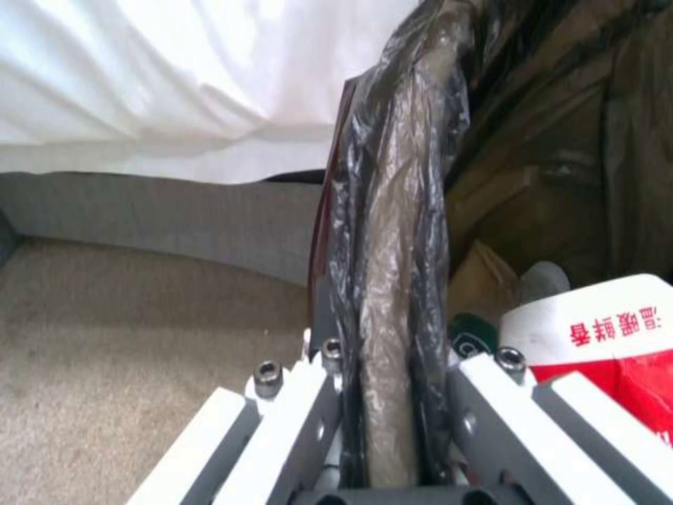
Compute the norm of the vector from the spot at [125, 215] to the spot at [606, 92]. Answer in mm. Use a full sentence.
A string stretched from the spot at [125, 215] to the spot at [606, 92] would measure 613 millimeters.

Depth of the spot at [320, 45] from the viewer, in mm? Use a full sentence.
From the viewpoint of this photo, the spot at [320, 45] is 270 millimeters away.

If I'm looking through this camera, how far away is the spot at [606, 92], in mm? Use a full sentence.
Seen from the camera, the spot at [606, 92] lies at a depth of 197 millimeters.

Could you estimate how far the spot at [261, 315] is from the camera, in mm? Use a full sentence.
The distance from the camera to the spot at [261, 315] comes out to 545 millimeters.

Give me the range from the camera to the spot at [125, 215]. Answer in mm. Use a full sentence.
From the look of it, the spot at [125, 215] is 550 millimeters from the camera.

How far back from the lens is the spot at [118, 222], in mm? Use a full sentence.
The distance from the camera to the spot at [118, 222] is 562 millimeters.

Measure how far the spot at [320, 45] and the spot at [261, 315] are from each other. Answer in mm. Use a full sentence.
The direct distance between the spot at [320, 45] and the spot at [261, 315] works out to 354 millimeters.

